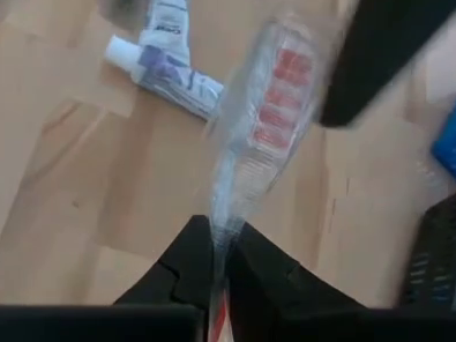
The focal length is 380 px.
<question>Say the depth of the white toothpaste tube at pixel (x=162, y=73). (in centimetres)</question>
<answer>Approx. 22.7 cm</answer>
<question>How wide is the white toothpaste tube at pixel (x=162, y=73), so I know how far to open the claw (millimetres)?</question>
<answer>Approx. 25 mm</answer>
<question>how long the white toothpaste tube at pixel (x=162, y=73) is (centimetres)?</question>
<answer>Approx. 7.4 cm</answer>
